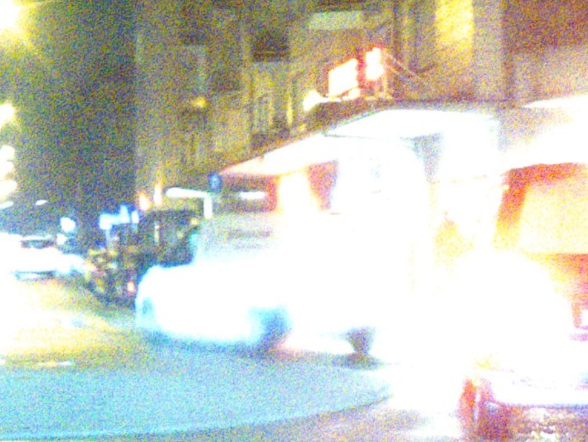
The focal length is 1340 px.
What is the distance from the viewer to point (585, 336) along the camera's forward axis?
9138 millimetres

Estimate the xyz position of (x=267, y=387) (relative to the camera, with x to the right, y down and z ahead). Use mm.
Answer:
(-252, 1498, 12668)

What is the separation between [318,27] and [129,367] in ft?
62.5

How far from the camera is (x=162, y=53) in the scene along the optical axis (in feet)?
236

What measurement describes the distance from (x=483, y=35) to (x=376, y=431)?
14.0 meters

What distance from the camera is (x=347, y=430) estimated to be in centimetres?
1045

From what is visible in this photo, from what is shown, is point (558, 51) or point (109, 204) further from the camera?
point (109, 204)

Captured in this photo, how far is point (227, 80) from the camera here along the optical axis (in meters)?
45.5

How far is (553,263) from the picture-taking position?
30.2 ft

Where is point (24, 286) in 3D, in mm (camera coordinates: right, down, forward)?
(-13331, 3093, 65351)

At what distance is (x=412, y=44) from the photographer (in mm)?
26890

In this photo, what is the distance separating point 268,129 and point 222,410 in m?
31.8

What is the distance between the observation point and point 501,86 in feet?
76.5

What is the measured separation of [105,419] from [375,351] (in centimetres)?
756

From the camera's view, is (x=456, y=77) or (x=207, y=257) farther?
(x=456, y=77)

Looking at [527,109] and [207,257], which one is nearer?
[207,257]

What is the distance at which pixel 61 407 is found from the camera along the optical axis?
1114 centimetres

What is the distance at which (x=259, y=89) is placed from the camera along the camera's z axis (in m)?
42.7

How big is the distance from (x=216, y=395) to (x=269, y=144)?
2630cm

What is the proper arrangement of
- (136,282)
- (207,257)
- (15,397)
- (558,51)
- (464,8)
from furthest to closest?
(136,282)
(464,8)
(558,51)
(207,257)
(15,397)

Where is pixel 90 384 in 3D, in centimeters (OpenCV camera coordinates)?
(-190, 146, 1245)

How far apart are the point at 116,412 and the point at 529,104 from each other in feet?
45.4

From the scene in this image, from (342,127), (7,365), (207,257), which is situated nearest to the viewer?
(7,365)
